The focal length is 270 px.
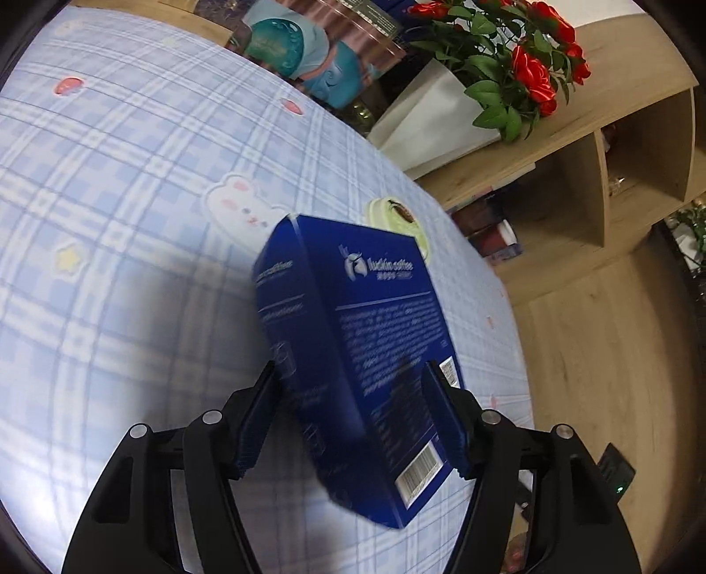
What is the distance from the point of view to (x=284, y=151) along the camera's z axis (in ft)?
0.644

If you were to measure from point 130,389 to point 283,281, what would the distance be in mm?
79

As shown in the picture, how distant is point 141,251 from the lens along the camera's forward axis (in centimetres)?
9.6

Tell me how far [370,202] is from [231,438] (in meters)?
0.238

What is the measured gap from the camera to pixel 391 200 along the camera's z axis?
25.8 centimetres

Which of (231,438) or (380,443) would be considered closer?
(231,438)

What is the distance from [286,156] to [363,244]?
0.383 feet

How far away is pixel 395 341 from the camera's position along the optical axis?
134mm

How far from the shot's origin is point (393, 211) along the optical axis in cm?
25.1

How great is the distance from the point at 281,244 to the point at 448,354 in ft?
0.427

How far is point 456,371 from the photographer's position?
0.175 meters

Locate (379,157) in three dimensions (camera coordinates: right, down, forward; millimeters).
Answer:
(39, -186, 339)

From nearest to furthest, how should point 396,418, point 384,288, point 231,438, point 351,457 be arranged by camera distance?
point 231,438 → point 351,457 → point 396,418 → point 384,288

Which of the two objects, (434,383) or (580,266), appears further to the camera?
(580,266)

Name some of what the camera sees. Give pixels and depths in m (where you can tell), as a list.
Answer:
- wooden floor (596, 353)
- blue luckin coffee box (353, 353): 0.110 m

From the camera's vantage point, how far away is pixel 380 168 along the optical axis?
323mm

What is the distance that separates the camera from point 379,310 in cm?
13.3

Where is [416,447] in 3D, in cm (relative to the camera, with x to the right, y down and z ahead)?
(3.3, 7.6, 11.7)
